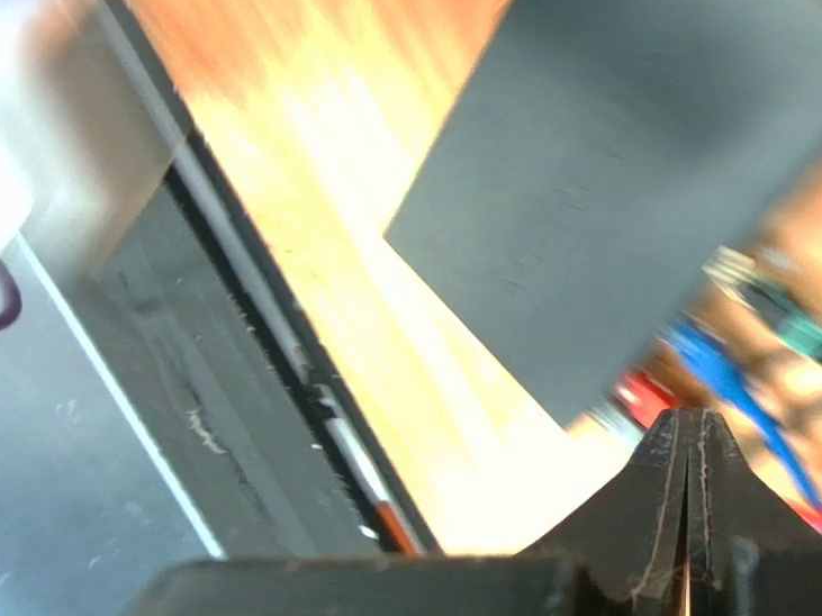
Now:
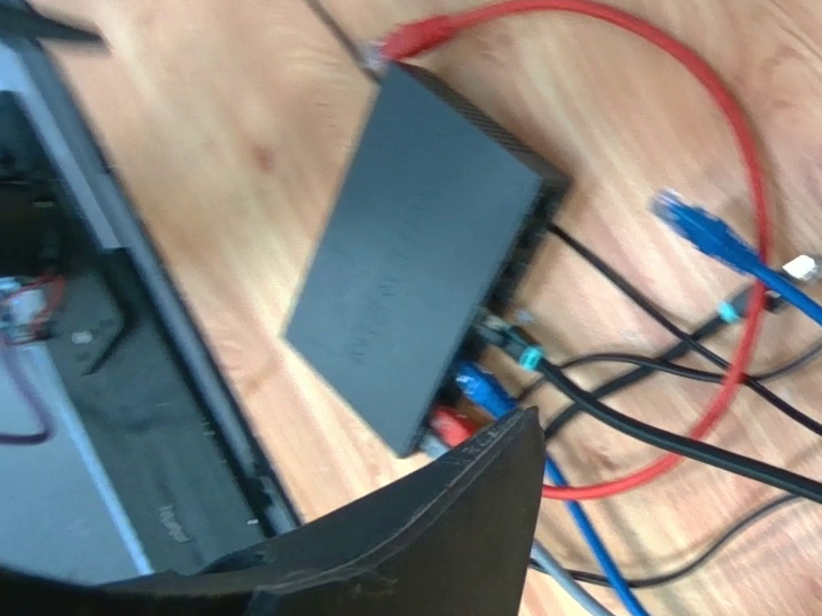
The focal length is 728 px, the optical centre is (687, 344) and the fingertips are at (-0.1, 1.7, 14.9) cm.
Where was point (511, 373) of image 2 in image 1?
[741, 336]
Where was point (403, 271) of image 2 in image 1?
[601, 175]
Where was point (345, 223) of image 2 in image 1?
[504, 81]
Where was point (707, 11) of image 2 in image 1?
out of view
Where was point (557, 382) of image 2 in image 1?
out of view
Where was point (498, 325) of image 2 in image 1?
[749, 274]
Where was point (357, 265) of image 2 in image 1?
[520, 154]
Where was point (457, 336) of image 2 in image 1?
[680, 282]
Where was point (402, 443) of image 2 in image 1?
[565, 408]
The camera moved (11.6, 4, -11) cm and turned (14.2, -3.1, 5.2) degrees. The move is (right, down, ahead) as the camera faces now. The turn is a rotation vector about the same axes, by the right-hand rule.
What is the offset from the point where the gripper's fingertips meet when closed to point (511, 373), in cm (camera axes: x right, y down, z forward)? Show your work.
In image 1: (741, 336)
Lens distortion: small
With the camera's turn undone = (741, 336) rotated by (-14.2, 3.1, -5.2) degrees = (790, 513)
Shift in x = 790 - 511 = 279 px
Pixels from centre = 790 - 687 = 103 px
Depth = (focal length * move right - pixels from centre * move ahead) / shift = (728 * 11.6 - 103 * (-11)) / 279 = (8444.8 - (-1133)) / 279 = 9577.8 / 279 = 34.3 cm
Right of the camera = (x - centre x) * depth / focal length = (511 - 687) * 34.3 / 728 = -8.3 cm
Down from the camera = (y - centre y) * depth / focal length = (373 - 344) * 34.3 / 728 = 1.4 cm
From the fingertips = (right, down, depth) - fingertips = (-8.3, 1.4, 34.3) - (-0.1, 1.7, 14.9) = (-8.2, -0.3, 19.4) cm
Would closing now pinch that exact spot? no
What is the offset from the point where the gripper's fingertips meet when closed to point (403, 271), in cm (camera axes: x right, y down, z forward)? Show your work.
In image 1: (601, 175)
Lens distortion: small
With the camera's turn undone = (601, 175) rotated by (-14.2, 3.1, -5.2) degrees = (636, 365)
Shift in x = 636 - 403 = 233 px
Pixels from centre = 636 - 687 = -51 px
Depth = (focal length * move right - pixels from centre * move ahead) / shift = (728 * 11.6 - (-51) * (-11)) / 233 = (8444.8 - 561) / 233 = 7883.8 / 233 = 33.8 cm
Right of the camera = (x - centre x) * depth / focal length = (403 - 687) * 33.8 / 728 = -13.2 cm
Down from the camera = (y - centre y) * depth / focal length = (271 - 344) * 33.8 / 728 = -3.4 cm
From the fingertips = (right, down, depth) - fingertips = (-13.2, -3.4, 33.8) - (-0.1, 1.7, 14.9) = (-13.1, -5.1, 18.9) cm
Would closing now pinch that exact spot? no
